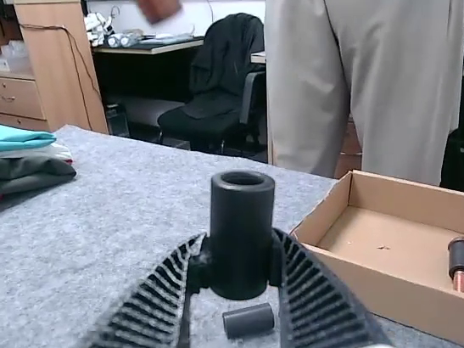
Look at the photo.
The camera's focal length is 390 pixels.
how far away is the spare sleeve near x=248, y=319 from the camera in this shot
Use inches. It's 10.2 inches away.
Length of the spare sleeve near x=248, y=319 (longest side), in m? I'd say 0.034 metres.
